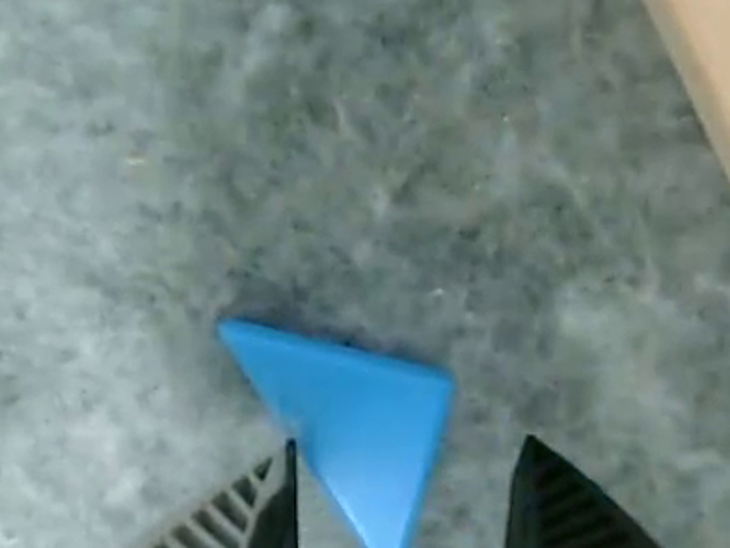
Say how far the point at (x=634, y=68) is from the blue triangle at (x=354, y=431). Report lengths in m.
Around 0.063 m.
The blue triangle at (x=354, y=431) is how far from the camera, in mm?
120 mm or so.
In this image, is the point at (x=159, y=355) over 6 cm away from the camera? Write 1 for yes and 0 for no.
1
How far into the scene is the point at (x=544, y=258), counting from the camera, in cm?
Roughly 11.9 cm from the viewpoint.
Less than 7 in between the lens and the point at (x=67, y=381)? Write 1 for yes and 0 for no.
1
